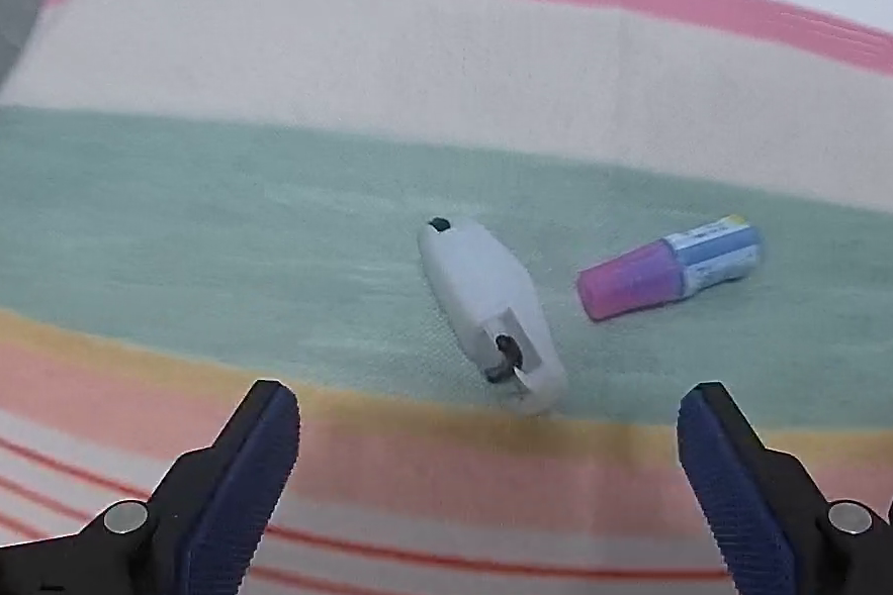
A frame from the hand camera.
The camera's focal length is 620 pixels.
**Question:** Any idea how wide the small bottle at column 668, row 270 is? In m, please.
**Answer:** 0.018 metres

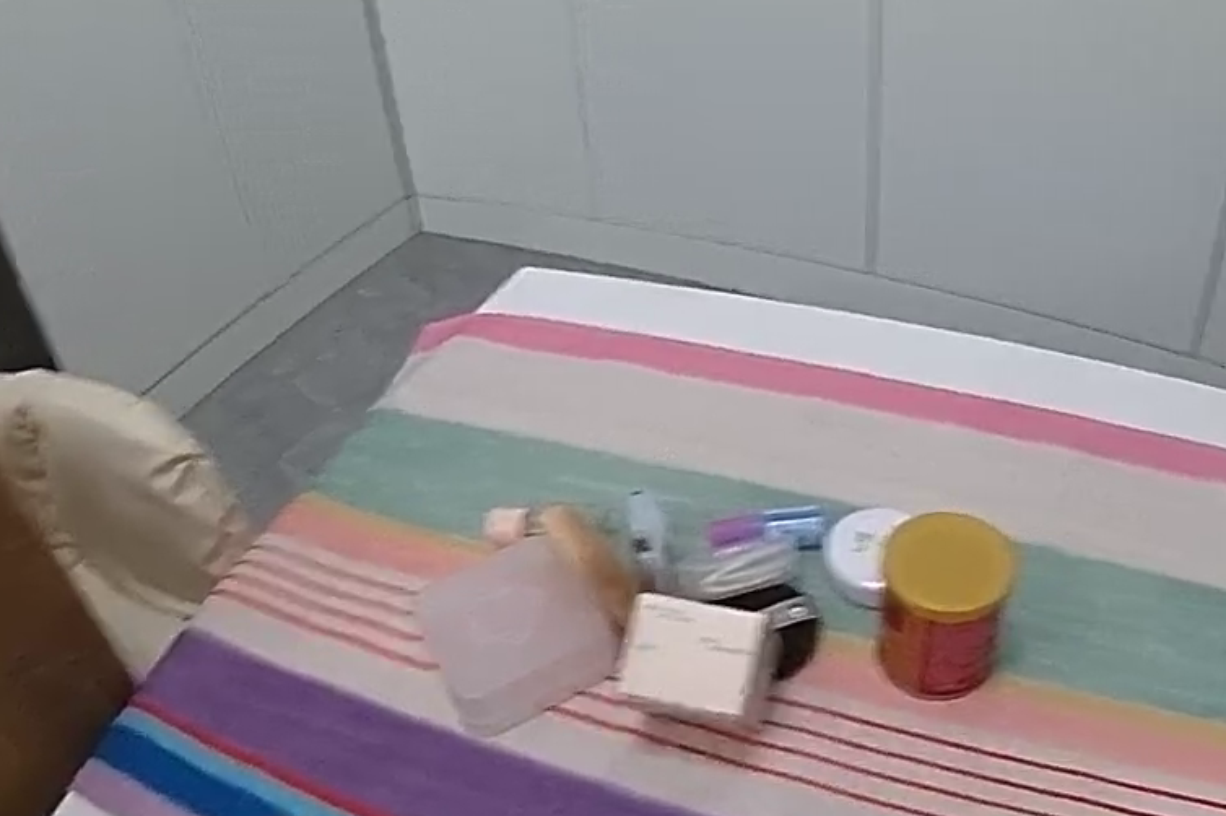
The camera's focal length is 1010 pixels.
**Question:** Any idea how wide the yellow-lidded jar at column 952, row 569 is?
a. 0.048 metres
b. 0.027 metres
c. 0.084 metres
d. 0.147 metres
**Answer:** a

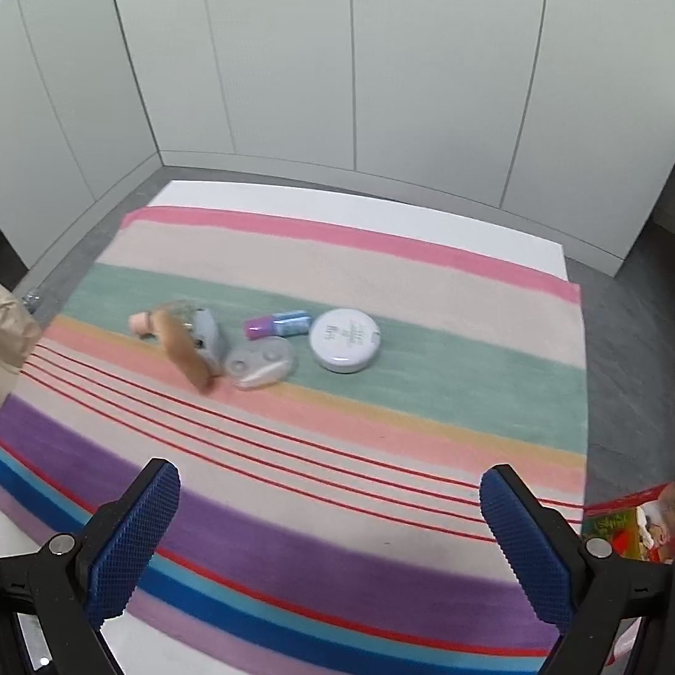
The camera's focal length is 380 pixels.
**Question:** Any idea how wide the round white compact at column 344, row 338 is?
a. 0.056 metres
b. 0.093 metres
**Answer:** a

